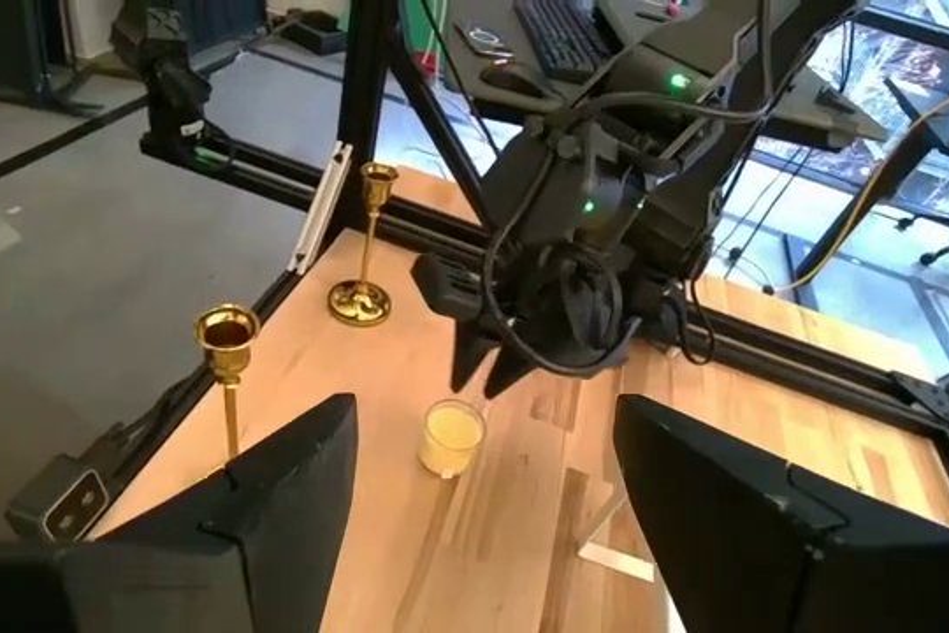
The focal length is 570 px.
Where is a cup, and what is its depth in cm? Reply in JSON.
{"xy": [454, 424], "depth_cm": 47.1}
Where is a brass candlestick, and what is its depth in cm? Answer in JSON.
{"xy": [359, 306], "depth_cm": 59.3}
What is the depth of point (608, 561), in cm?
45.2
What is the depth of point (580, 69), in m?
1.035
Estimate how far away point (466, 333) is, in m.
0.406
